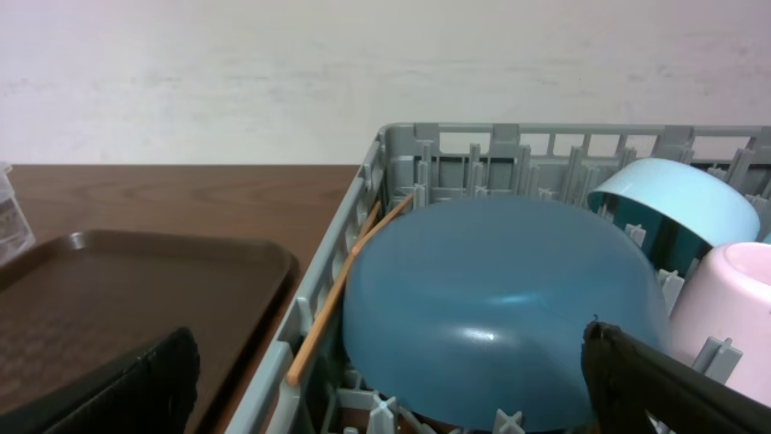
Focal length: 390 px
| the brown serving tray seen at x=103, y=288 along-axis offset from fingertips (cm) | 25 |
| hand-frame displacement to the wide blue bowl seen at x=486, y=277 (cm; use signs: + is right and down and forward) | [5, 5, 10] |
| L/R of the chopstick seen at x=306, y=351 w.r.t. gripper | left |
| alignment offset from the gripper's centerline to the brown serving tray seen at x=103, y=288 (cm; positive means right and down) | [-28, 15] |
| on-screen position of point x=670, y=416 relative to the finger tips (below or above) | below |
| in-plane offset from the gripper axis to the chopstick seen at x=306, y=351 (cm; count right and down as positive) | [-4, 7] |
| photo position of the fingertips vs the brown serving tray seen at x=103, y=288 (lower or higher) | lower |
